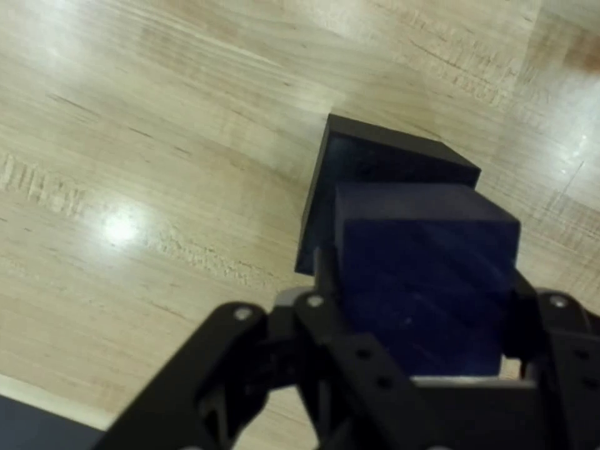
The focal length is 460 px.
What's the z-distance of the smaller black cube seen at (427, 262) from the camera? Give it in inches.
Depth: 5.3in.
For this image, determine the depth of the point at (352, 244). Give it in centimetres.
Roughly 13.5cm.
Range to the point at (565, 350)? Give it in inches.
It's about 3.7in away.
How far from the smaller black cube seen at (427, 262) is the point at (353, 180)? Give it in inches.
2.6in or so.
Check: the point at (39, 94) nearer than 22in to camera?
Yes
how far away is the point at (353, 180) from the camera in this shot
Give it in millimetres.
It's 192mm away.
